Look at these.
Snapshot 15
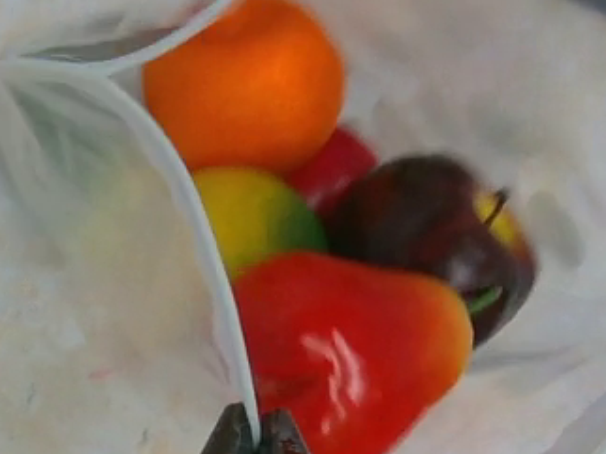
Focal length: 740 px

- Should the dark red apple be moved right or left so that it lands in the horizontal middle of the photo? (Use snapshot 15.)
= left
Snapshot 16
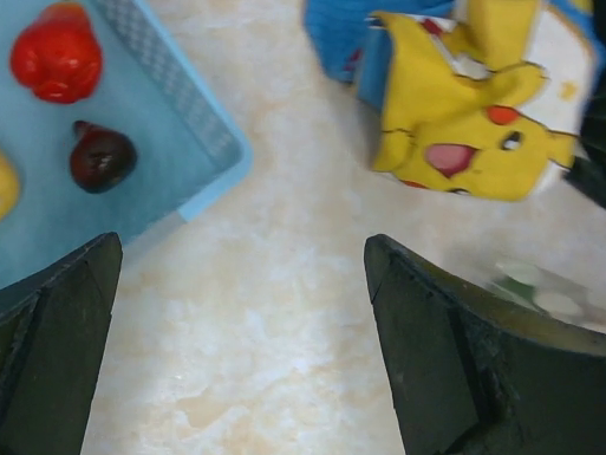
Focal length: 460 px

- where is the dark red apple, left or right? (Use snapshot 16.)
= left
